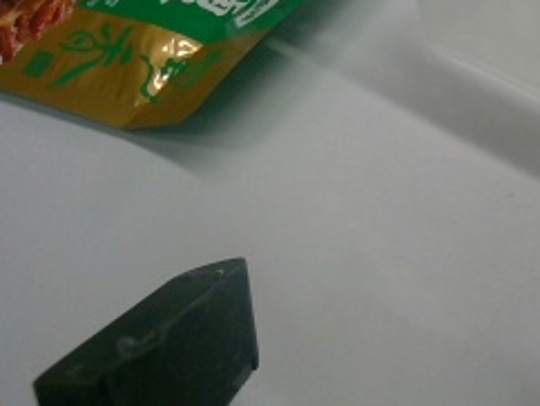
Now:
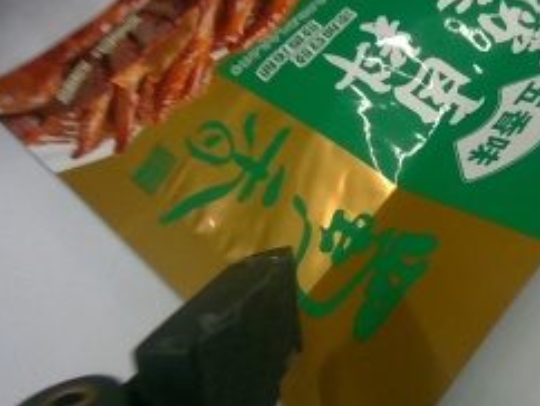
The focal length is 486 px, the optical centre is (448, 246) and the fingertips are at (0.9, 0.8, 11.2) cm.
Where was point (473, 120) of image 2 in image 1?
[244, 8]
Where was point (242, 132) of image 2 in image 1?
[100, 33]
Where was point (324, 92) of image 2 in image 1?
[153, 6]
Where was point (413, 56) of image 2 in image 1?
out of view
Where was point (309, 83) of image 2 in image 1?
[142, 3]
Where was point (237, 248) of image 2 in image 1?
[106, 88]
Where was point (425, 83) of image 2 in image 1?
out of view
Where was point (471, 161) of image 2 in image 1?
[241, 21]
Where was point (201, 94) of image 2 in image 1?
[67, 19]
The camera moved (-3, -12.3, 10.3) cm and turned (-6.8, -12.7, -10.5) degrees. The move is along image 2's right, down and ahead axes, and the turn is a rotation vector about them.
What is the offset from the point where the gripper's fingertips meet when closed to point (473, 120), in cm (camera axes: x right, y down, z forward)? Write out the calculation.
In image 1: (244, 8)
Lens distortion: small
Corrected for the turn = (244, 8) rotated by (6.8, 12.7, 10.5) degrees = (403, -76)
Shift in y = -76 − 120 = -196 px
Pixels from centre = -76 − 246 = -322 px
Depth = (focal length × move down − pixels from centre × move ahead) / shift = (486 × (-12.3) − (-322) × 10.3) / (-196) = (-5977.8 − (-3316.6)) / (-196) = -2661.2 / (-196) = 13.6 cm
Right of the camera = (x − centre x) × depth / focal length = (473 − 448) × 13.6 / 486 = 0.7 cm
Down from the camera = (y − centre y) × depth / focal length = (120 − 246) × 13.6 / 486 = -3.5 cm
Offset = (right, down, depth) − fingertips = (0.7, -3.5, 13.6) − (0.9, 0.8, 11.2) = (-0.2, -4.3, 2.4) cm
Would the fingertips close on that exact spot? no
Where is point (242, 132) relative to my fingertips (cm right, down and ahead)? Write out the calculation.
In image 1: (100, 33)
Lens distortion: small
Corrected for the turn = (100, 33) rotated by (6.8, 12.7, 10.5) degrees = (271, -59)
Shift in y = -59 − 132 = -191 px
Pixels from centre = -59 − 246 = -305 px
Depth = (focal length × move down − pixels from centre × move ahead) / shift = (486 × (-12.3) − (-305) × 10.3) / (-191) = (-5977.8 − (-3141.5)) / (-191) = -2836.3 / (-191) = 14.8 cm
Right of the camera = (x − centre x) × depth / focal length = (242 − 448) × 14.8 / 486 = -6.3 cm
Down from the camera = (y − centre y) × depth / focal length = (132 − 246) × 14.8 / 486 = -3.5 cm
Offset = (right, down, depth) − fingertips = (-6.3, -3.5, 14.8) − (0.9, 0.8, 11.2) = (-7.2, -4.3, 3.6) cm
Would the fingertips close on that exact spot? no
